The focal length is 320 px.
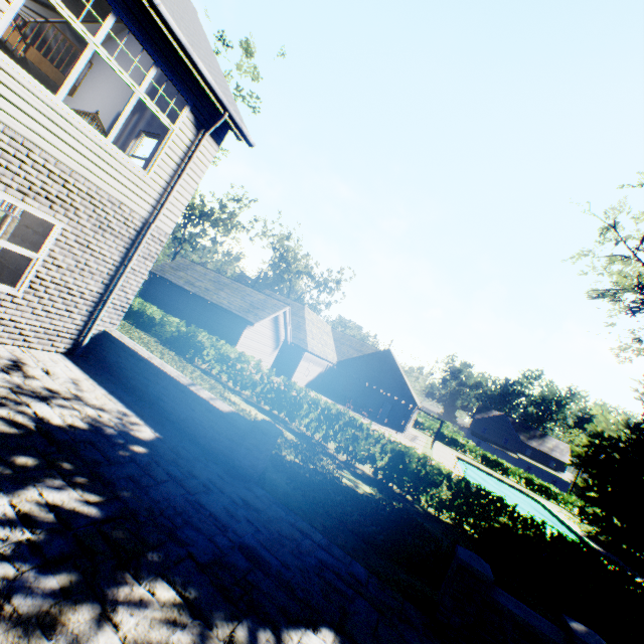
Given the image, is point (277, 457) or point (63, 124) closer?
point (63, 124)

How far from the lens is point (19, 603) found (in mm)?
2285

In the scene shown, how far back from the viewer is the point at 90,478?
12.5ft

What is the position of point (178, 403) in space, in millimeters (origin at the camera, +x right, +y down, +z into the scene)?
(-2882, 1628, 6473)

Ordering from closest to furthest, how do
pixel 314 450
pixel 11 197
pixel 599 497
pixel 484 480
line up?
pixel 11 197, pixel 314 450, pixel 599 497, pixel 484 480

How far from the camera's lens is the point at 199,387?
653cm

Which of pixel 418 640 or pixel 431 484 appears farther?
pixel 431 484

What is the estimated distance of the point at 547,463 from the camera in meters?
73.8

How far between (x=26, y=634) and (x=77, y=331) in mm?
6422

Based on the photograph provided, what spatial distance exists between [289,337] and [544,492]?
43.9 meters

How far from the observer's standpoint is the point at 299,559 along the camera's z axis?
425 centimetres

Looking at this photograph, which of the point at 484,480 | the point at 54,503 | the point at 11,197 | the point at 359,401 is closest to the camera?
the point at 54,503

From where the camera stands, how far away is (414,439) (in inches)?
1383

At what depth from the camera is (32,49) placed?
10156 mm

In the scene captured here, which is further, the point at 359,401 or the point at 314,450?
the point at 359,401

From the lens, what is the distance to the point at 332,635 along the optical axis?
3.34 metres

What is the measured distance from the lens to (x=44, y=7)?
24.0 feet

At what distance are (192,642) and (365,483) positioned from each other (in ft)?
33.9

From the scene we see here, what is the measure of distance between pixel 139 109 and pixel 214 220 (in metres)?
24.9

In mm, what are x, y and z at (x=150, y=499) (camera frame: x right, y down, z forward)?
(-2118, 2192, 3975)

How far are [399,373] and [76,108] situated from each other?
32925 mm

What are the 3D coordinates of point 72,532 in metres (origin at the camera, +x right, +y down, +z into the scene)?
(-2.34, 1.98, 3.02)

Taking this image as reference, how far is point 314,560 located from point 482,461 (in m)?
51.9
